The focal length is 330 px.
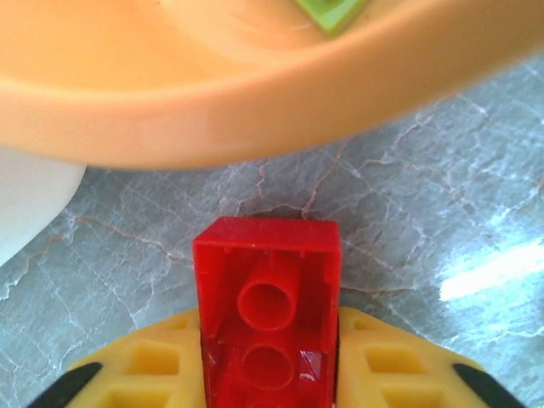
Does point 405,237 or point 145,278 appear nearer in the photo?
point 405,237

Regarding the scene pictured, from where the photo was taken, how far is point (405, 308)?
0.297 feet

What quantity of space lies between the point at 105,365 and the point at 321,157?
0.216 feet

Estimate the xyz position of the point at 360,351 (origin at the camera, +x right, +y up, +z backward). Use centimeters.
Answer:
(1.8, -3.1, -6.8)

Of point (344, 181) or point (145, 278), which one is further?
point (145, 278)

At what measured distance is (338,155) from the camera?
0.280 feet

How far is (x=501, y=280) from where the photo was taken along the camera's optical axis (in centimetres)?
8.3

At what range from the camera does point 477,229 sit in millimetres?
82

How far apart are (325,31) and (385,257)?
58mm

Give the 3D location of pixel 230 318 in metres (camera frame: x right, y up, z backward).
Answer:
(-0.011, -0.029, -0.082)

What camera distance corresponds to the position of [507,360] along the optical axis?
0.088 meters

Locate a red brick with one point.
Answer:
[268, 285]

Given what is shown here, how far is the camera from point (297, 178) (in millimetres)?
89

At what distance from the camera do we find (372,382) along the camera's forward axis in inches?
2.24

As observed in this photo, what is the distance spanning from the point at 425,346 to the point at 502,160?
46 mm

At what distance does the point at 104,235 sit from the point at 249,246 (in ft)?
0.199

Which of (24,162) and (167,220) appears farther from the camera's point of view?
(167,220)

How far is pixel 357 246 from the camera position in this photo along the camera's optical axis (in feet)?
0.294

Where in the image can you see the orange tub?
(255, 110)
